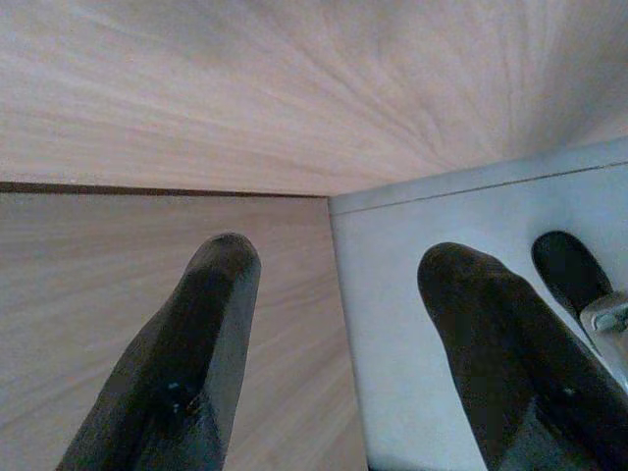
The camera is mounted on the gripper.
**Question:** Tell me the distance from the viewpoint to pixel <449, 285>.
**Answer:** around 0.088m

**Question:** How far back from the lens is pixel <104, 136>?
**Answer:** around 0.204m

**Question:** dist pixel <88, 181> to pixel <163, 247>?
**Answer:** around 0.102m

